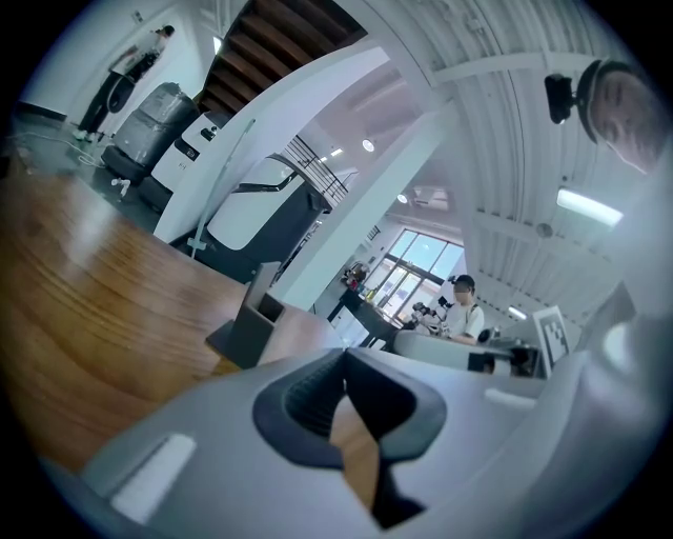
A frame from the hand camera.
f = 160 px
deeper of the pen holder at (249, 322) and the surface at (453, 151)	The surface at (453, 151)
